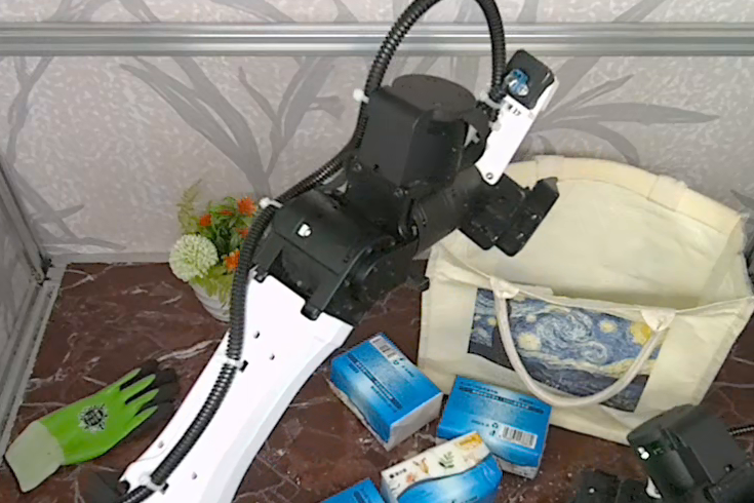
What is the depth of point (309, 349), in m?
0.492
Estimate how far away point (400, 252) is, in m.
0.494
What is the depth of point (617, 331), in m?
0.906
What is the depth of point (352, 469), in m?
0.993
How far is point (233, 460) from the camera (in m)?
0.508
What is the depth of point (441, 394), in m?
0.995
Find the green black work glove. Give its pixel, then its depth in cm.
(109, 420), 102.2 cm
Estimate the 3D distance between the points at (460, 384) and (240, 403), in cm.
54.5
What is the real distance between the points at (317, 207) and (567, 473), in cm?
63.2
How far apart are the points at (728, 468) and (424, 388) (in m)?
0.482
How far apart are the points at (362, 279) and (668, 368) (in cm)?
56.5
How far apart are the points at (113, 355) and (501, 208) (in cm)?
73.0
